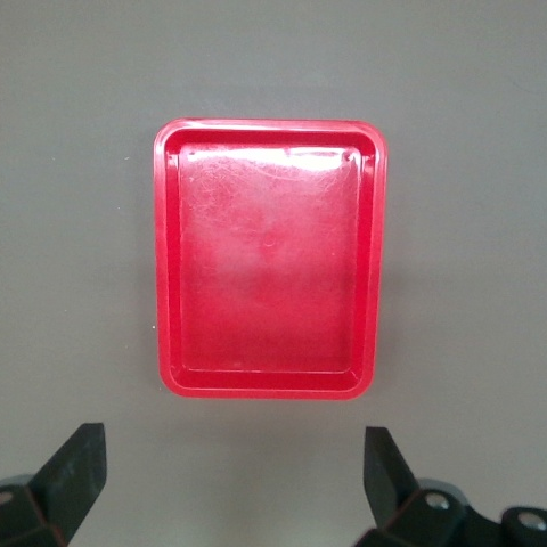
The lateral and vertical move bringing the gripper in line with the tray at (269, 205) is 1.6 cm to the right and 10.0 cm up.
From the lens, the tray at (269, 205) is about 53.3 cm away.
